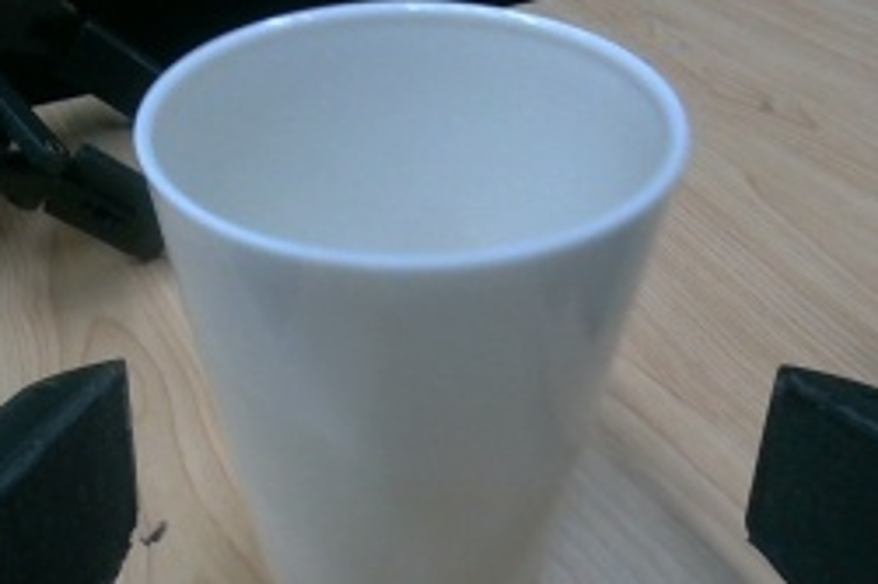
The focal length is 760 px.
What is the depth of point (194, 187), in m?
0.116
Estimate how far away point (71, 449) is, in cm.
7.7
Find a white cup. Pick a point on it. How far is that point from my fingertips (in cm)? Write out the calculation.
Where the fingertips would meet: at (426, 414), depth: about 11.2 cm
White cup: at (414, 155), depth: about 13.8 cm
Ahead = object depth - fingertip depth = 13.8 - 11.2 = 2.6 cm
Right of the fingertips: about 0.0 cm
Down from the fingertips: about -4.5 cm
Total distance = sqrt(ahead^2 + right^2 + down^2) = sqrt(2.6^2 + 0.0^2 + (-4.5)^2) = 5.2 cm
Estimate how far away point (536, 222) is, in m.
0.136
